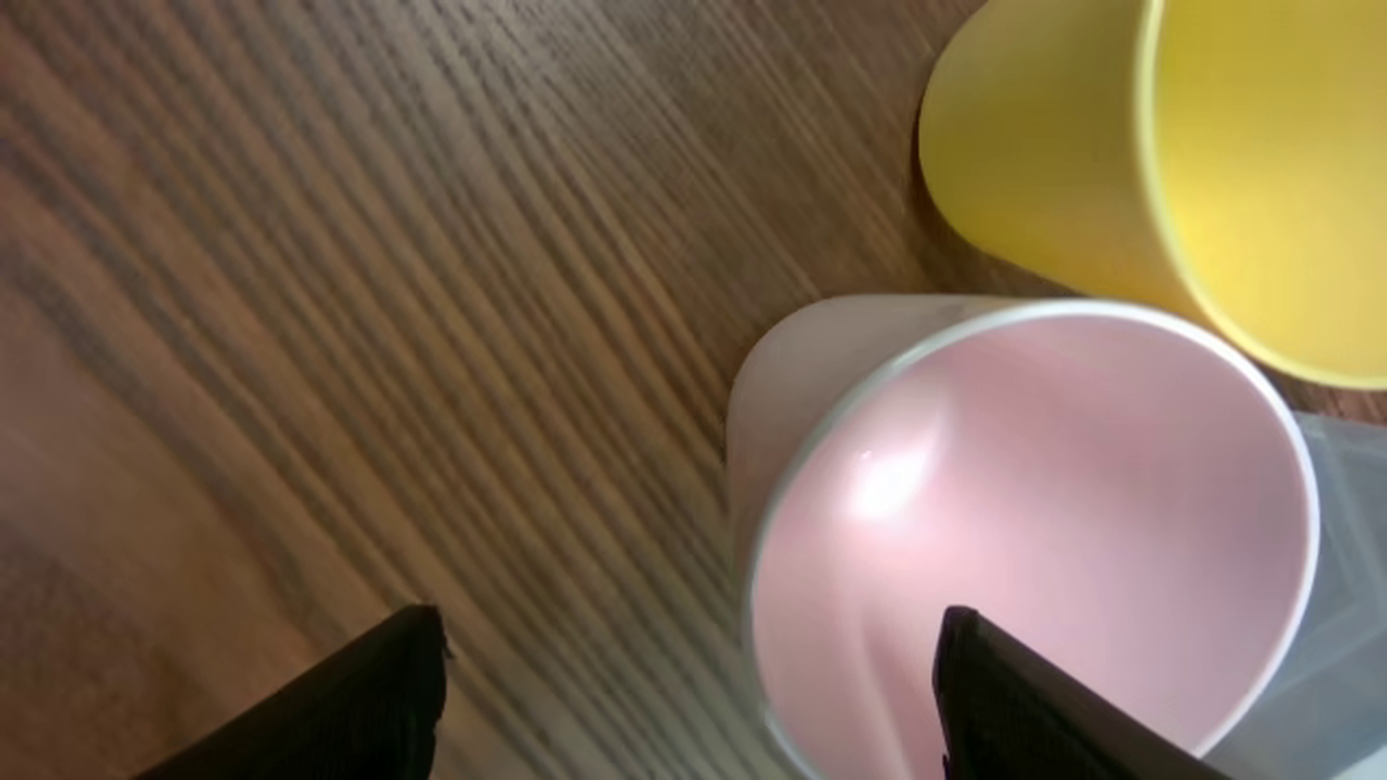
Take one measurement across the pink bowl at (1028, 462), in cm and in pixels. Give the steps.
Real span ≈ 7.3 cm
Edges: (741, 551), (1315, 499)
Apparent span = sqrt((1315 - 741)^2 + (551 - 499)^2) = 576 px
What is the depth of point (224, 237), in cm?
14.6
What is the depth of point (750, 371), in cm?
15.3
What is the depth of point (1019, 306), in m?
0.08
